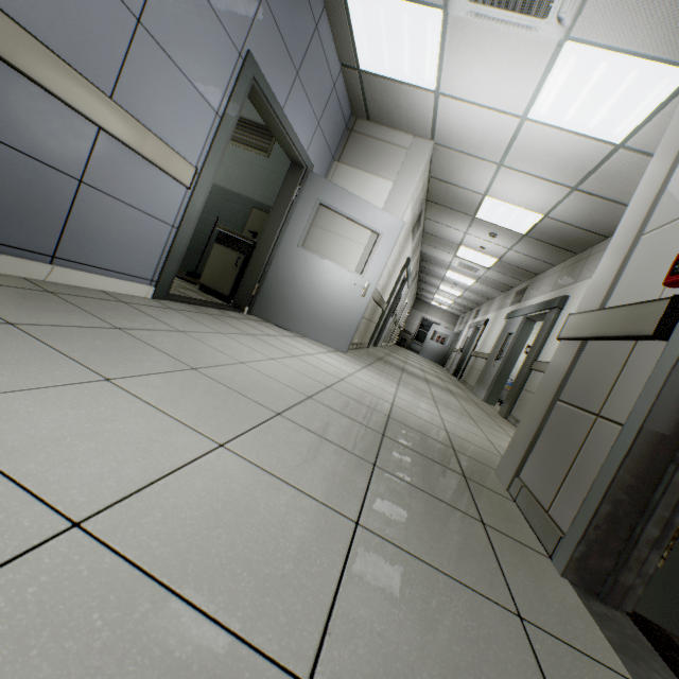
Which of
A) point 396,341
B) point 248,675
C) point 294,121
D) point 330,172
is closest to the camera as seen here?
point 248,675

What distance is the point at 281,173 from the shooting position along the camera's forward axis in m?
5.29

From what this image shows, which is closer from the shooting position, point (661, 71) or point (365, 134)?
point (661, 71)

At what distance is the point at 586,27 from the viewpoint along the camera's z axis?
2584 millimetres

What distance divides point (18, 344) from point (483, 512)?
196 cm

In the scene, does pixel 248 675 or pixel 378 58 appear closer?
pixel 248 675

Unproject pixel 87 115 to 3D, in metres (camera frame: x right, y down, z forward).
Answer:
(-1.39, -1.24, 1.88)

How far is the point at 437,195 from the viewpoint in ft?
21.1

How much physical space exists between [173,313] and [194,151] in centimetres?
131

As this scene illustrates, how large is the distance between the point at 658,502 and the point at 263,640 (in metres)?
1.37

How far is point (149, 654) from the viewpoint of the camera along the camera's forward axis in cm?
50

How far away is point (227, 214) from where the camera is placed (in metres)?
5.48

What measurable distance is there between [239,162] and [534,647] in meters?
6.21

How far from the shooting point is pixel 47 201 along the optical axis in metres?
1.93

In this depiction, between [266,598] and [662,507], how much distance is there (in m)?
1.36

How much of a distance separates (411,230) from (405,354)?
7.56 meters

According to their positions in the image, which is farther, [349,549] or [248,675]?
[349,549]

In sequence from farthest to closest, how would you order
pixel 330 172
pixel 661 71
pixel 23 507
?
pixel 330 172
pixel 661 71
pixel 23 507

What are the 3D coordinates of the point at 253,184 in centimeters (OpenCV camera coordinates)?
(-137, -247, 539)

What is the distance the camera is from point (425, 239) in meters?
9.30

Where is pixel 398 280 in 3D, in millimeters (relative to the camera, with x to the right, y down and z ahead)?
(1404, -1404, 8094)

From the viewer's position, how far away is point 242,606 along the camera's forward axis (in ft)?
2.05

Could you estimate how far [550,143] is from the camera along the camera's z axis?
390 centimetres
